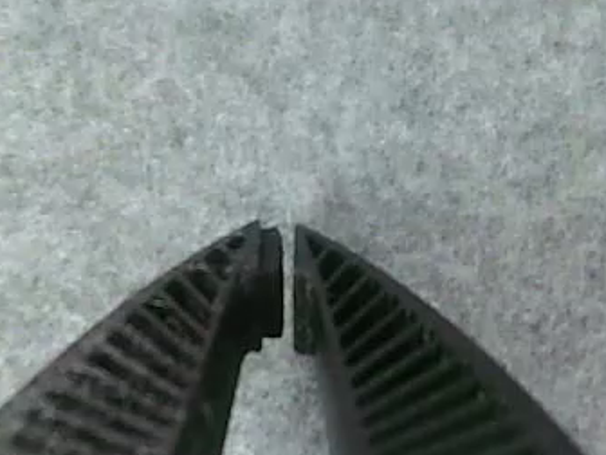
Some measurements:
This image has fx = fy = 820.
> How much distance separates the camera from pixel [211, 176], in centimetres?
13.5 centimetres
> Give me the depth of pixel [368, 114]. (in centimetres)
13.4 centimetres
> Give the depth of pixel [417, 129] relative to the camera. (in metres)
0.134 metres
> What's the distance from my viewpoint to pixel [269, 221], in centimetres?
13.4 centimetres
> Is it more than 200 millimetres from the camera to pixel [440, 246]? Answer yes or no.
no
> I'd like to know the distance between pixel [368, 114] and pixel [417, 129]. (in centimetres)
0.8 centimetres
